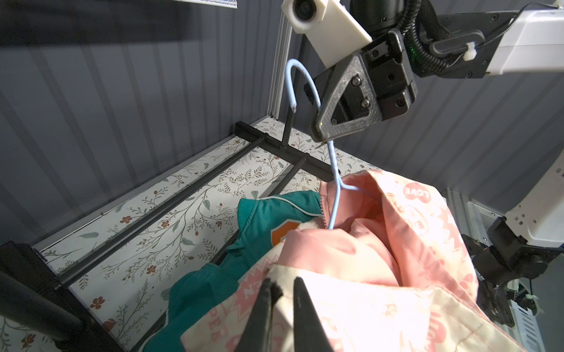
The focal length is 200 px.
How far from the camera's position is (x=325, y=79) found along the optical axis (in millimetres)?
196

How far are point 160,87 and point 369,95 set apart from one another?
44.3 centimetres

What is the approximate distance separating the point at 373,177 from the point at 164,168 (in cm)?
53.4

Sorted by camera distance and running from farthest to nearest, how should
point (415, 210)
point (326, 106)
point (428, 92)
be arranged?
point (428, 92), point (415, 210), point (326, 106)

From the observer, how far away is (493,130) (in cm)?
57.2

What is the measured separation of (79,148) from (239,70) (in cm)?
44.3

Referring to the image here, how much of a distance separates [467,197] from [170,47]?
0.975m

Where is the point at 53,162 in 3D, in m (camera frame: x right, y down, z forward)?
(-0.387, -0.022, 0.334)

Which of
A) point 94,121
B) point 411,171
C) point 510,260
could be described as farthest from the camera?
point 411,171

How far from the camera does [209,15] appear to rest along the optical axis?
0.459m

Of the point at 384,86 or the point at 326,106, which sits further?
the point at 384,86

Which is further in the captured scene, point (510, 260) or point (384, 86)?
point (510, 260)

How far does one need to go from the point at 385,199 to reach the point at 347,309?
0.109 m

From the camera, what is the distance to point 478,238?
55.0 centimetres

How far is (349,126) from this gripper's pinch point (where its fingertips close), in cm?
13.8

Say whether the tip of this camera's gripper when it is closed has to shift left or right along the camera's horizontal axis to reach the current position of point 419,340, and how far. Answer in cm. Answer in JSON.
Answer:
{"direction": "right", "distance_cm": 9.8}

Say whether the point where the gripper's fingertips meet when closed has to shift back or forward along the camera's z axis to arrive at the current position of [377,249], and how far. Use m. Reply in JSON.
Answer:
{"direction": "forward", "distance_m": 0.076}

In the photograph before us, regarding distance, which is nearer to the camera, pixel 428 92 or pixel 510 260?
pixel 510 260

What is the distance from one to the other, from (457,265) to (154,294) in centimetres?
40.6

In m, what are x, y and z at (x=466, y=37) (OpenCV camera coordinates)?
(0.191, -0.134, 0.204)

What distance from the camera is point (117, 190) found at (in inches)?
17.81

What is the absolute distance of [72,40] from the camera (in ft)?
0.962

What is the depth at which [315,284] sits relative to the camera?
0.108 m

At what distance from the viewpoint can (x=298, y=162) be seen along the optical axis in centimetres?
60.2

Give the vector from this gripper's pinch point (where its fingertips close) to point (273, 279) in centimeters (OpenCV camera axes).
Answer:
(-0.4, -0.2, 0.4)

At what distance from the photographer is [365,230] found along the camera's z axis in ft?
0.614

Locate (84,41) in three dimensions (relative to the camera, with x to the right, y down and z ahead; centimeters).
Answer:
(-30.5, -19.4, 30.5)
